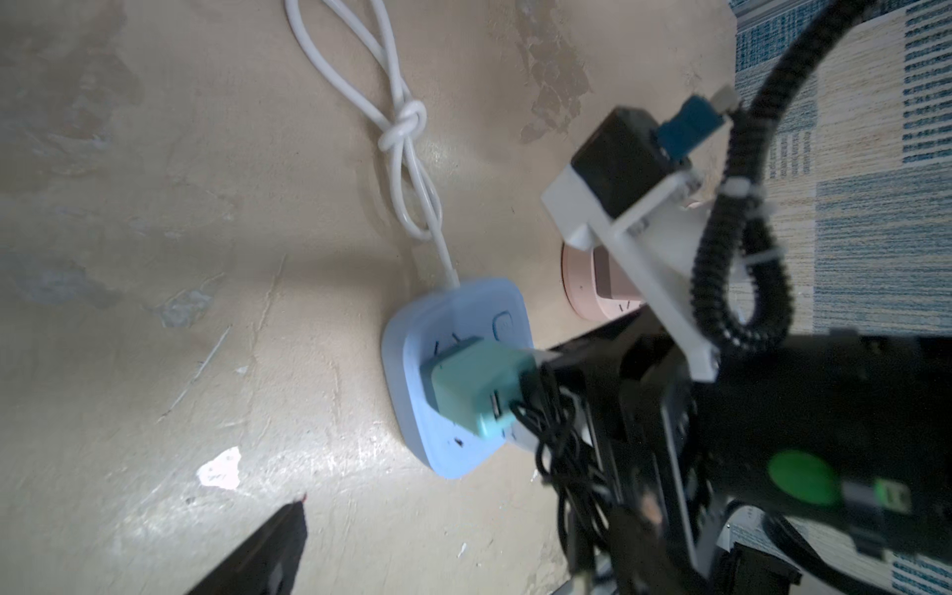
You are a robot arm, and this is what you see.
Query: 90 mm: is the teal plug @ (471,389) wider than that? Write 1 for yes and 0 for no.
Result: 0
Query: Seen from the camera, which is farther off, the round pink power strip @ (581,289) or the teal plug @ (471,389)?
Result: the round pink power strip
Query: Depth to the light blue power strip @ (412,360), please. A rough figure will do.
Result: 18 cm
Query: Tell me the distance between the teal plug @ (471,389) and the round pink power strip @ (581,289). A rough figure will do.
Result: 18 cm
